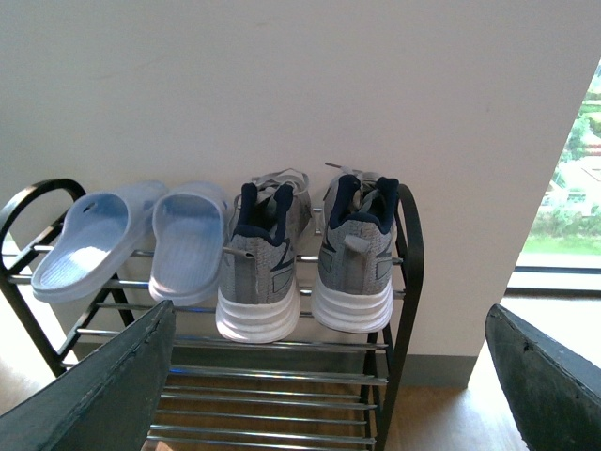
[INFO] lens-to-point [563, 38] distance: 42.4 cm
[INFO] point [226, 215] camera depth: 45.7 cm
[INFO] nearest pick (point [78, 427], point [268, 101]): point [78, 427]
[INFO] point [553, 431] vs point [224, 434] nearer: point [553, 431]
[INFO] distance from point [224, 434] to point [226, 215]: 50.2 cm
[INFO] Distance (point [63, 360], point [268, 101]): 46.8 cm
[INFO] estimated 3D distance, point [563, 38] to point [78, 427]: 55.6 cm
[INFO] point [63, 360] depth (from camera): 53.5 cm
